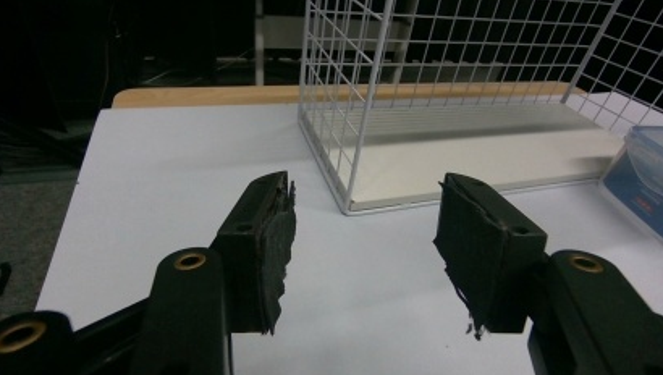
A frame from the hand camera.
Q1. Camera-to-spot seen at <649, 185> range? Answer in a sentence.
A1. The spot seen at <649, 185> has a depth from the camera of 0.323m.

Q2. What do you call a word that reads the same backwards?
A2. A palindrome

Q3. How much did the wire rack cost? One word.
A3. Unknown

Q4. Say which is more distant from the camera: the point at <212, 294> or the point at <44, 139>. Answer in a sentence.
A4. Between the point at <212, 294> and the point at <44, 139>, the object deeper in the scene is the point at <44, 139>.

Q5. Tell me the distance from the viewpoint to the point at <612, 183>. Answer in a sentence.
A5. From where the picture was taken, the point at <612, 183> is about 0.360m away.

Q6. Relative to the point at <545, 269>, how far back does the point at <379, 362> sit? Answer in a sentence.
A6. The point at <379, 362> is more remote from the camera than the point at <545, 269> by 0.127m.

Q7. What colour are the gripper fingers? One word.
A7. Black

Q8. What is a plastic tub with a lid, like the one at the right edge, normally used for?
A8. It is normally used for storing food or small items.

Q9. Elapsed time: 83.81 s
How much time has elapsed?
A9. The elapsed time is 83.81 s.

